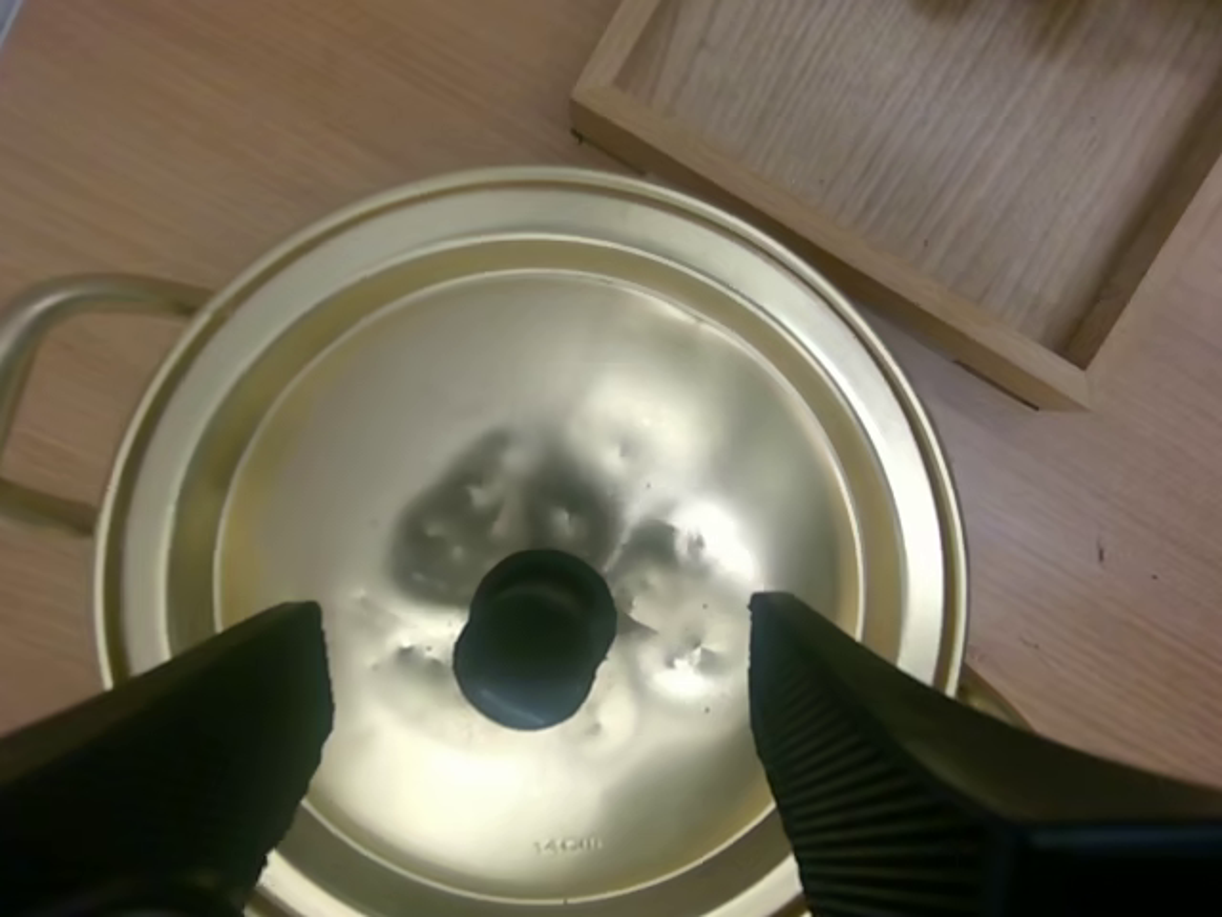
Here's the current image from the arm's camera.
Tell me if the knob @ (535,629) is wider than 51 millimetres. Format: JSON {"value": false}
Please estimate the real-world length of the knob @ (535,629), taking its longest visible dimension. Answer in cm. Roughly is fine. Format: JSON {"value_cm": 3}
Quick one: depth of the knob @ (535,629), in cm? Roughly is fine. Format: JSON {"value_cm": 12}
